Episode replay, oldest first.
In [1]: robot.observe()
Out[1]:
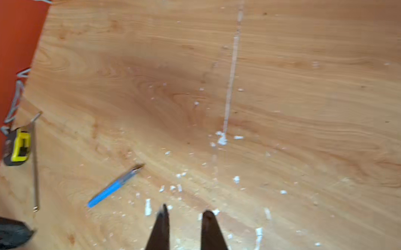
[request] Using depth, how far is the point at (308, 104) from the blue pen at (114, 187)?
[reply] approximately 28.7 cm
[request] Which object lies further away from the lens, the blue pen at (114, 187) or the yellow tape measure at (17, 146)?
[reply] the yellow tape measure
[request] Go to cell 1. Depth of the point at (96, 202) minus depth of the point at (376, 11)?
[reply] approximately 16.9 cm
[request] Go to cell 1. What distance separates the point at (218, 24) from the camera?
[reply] approximately 32.6 cm
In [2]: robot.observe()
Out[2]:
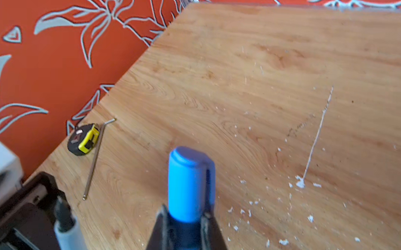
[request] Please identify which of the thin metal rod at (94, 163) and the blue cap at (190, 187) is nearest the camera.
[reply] the blue cap
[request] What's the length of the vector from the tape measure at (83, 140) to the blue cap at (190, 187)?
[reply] approximately 57.2 cm
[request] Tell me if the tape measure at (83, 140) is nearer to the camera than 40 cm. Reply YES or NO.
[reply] NO
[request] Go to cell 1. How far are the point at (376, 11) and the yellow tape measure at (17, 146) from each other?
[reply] approximately 63.9 cm
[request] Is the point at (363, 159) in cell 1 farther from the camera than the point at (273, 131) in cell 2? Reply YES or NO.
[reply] NO
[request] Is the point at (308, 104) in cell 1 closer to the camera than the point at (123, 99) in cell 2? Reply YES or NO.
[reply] YES
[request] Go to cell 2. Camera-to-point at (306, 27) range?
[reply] approximately 53.7 cm
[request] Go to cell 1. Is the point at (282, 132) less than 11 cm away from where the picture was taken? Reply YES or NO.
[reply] NO
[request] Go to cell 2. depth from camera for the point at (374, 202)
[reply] approximately 33.8 cm
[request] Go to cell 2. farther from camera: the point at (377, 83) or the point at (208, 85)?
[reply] the point at (208, 85)
